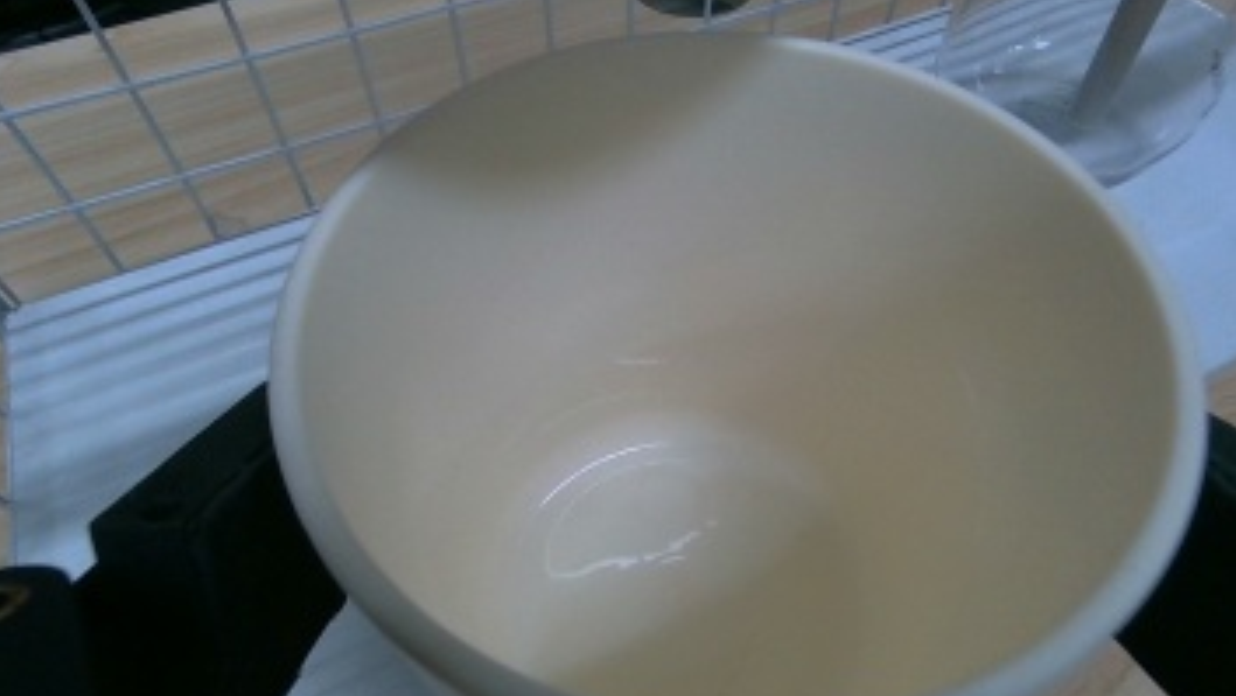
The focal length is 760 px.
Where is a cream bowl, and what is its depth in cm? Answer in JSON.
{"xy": [737, 407], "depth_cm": 13.6}
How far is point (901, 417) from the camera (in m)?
0.109
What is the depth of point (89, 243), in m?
0.226
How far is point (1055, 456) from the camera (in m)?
0.082
